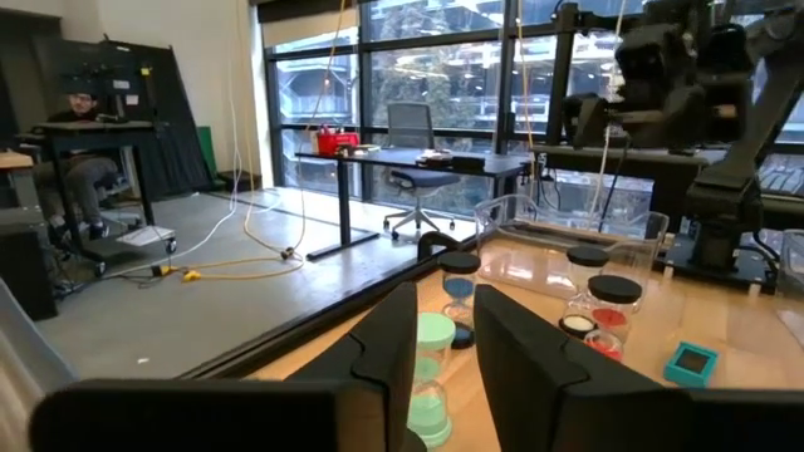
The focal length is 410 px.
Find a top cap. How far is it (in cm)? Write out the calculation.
Position in the image: (587, 256)
Opposite edges: (567, 256), (608, 256)
Size in pixels = 608 - 567 = 41 px
Actual size ≈ 4.4 cm
Distance from the camera = focal length * actual size / size in pixels = 410 * 4.4 / 41 = 44.0 cm
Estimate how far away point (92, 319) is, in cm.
218.2
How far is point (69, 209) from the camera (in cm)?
276.0
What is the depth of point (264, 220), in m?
3.957
